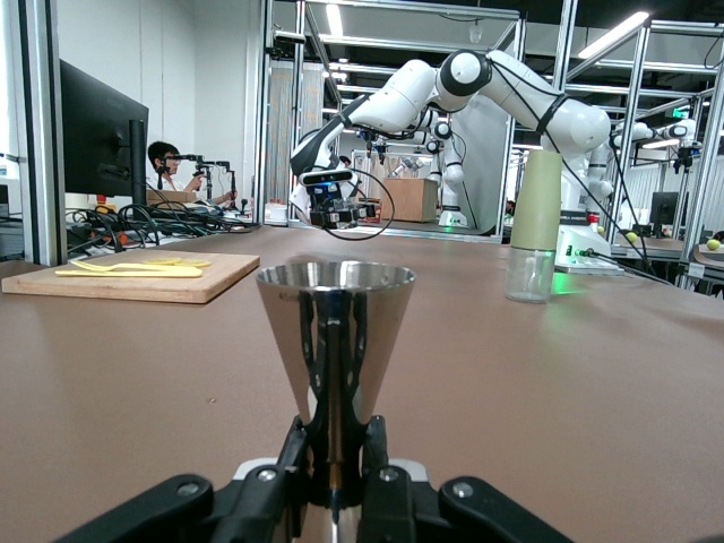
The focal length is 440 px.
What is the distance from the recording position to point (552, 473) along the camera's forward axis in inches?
9.23

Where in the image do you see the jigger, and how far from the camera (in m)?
(335, 339), 0.115 m

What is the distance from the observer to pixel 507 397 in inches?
12.92

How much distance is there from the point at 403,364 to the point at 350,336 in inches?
10.81

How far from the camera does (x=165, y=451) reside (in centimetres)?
23.0

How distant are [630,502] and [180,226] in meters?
1.367

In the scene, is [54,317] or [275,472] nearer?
[275,472]

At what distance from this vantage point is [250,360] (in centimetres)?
36.7

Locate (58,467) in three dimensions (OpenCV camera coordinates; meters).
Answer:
(-0.149, 0.093, 0.210)

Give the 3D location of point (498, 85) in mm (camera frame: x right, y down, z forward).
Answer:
(316, -455, 1038)

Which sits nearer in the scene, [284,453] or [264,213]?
[284,453]

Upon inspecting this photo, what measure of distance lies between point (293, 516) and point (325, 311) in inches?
2.45

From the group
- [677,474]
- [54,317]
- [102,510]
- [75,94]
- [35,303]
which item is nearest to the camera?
[102,510]

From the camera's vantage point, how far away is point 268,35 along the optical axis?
1708 millimetres

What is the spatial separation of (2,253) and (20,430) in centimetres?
61.1

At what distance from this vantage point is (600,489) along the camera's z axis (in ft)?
0.734

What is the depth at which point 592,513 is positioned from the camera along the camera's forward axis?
0.205m

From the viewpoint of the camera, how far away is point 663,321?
615 millimetres
